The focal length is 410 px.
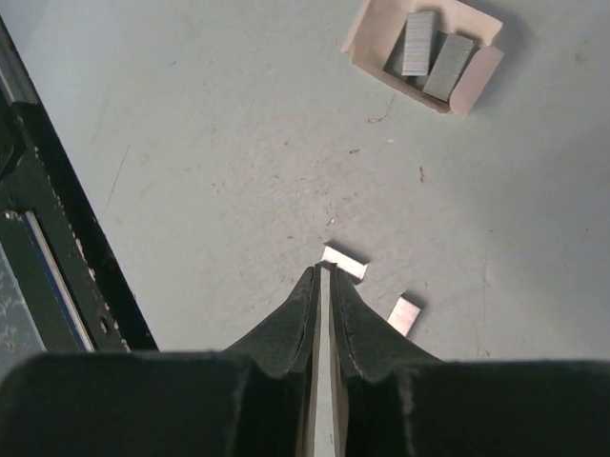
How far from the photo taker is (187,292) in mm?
294

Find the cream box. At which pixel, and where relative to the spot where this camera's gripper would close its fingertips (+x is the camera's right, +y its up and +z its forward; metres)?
[481,74], offset (0.065, 0.080, 0.014)

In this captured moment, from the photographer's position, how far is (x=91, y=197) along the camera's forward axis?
13.36 inches

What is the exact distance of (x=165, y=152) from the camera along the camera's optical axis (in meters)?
0.285

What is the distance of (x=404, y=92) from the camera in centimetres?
18.2

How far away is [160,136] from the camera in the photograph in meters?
0.285

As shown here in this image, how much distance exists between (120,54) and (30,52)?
12.3 cm

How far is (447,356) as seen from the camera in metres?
0.197

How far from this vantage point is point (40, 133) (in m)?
0.377

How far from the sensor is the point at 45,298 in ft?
1.286

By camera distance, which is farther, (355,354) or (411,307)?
(411,307)

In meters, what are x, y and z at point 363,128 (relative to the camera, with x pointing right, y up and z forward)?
(0.030, 0.050, 0.204)

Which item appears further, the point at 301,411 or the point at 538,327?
the point at 538,327

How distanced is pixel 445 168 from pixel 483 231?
0.110 ft

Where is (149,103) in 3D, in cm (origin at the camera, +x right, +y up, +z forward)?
(-10.6, 8.6, 28.7)

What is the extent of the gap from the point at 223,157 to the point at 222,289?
0.282ft

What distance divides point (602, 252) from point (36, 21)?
16.87 inches

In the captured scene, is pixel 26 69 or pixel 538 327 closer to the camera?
pixel 538 327
